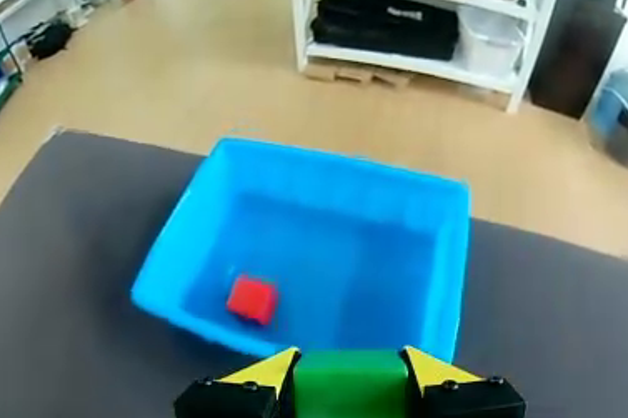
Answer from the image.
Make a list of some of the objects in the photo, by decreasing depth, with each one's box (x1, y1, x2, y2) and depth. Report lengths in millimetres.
- white metal shelf: [307, 42, 516, 93]; 1529 mm
- clear plastic storage box: [460, 7, 525, 77]; 1355 mm
- blue plastic bin: [132, 138, 470, 361]; 322 mm
- red cube: [227, 275, 278, 326]; 261 mm

